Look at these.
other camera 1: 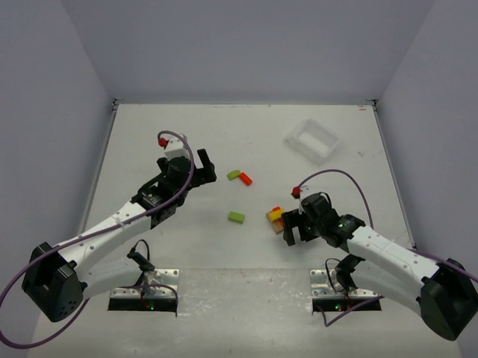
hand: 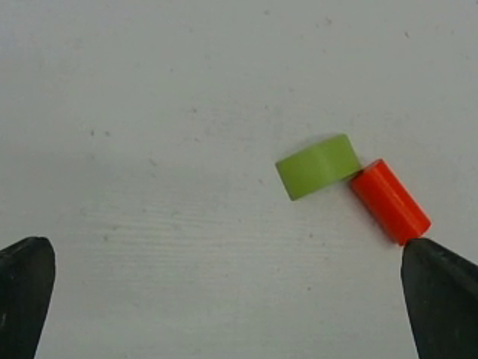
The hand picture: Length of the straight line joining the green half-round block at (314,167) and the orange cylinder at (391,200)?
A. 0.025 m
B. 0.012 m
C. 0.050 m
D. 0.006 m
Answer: C
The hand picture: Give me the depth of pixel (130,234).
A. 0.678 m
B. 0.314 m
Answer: B
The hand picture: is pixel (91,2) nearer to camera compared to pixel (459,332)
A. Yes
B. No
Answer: B
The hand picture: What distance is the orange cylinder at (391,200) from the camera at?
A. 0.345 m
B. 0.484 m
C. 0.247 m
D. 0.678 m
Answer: A
